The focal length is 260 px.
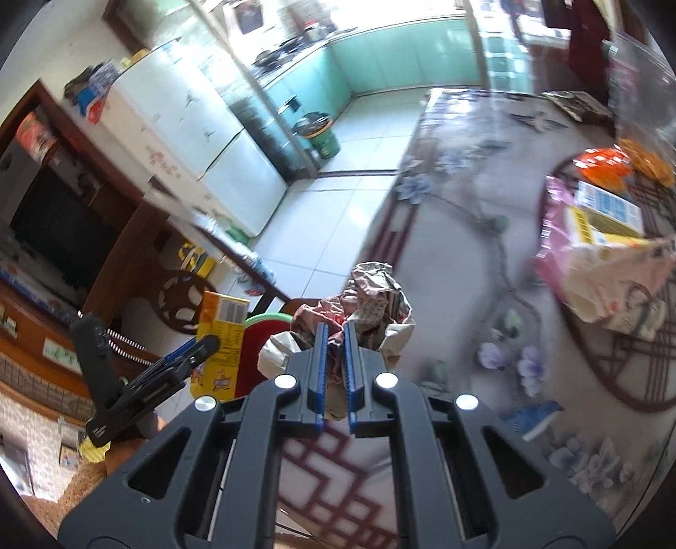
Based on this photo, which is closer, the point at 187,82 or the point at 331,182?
the point at 187,82

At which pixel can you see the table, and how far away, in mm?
[456, 237], 312 mm

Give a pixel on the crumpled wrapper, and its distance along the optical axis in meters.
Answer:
(363,313), 0.127 meters

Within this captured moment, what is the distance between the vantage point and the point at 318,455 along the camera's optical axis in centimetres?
23.7

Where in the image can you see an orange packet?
(604, 163)

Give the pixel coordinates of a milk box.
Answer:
(609, 203)

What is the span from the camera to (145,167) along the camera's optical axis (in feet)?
4.57

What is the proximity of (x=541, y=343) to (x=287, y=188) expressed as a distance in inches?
78.02

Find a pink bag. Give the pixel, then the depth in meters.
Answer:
(558, 237), 0.200 meters

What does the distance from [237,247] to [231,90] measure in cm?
136.9

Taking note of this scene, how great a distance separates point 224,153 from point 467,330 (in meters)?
1.63

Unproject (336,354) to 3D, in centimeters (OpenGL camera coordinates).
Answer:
(0.0, -4.2, -11.6)

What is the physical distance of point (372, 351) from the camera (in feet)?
0.31

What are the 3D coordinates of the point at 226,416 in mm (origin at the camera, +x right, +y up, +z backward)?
(-35, -48, -67)

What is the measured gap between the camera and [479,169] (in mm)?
351

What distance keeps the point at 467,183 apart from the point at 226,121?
1560 millimetres

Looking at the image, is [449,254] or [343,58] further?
[343,58]

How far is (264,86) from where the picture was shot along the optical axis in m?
1.54

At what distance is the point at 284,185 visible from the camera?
6.238 feet

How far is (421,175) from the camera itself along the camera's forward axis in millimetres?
394

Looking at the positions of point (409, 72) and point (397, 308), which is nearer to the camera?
point (397, 308)

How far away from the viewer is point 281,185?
1876 millimetres
